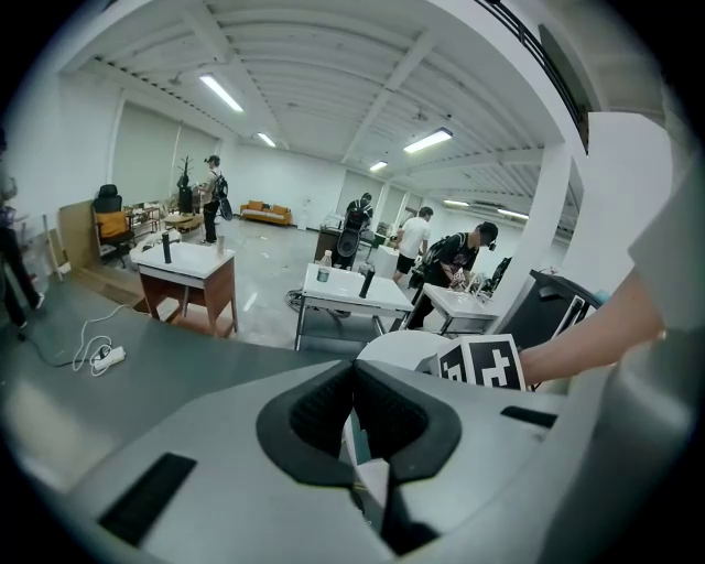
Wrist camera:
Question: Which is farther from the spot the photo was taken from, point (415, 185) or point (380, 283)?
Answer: point (415, 185)

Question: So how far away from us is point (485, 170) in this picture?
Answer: 2.75 m

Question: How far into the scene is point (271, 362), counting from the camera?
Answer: 1.00 m

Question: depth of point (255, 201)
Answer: 5.34 m

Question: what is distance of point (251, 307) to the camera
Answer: 1.81 m

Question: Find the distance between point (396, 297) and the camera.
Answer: 1.14 m

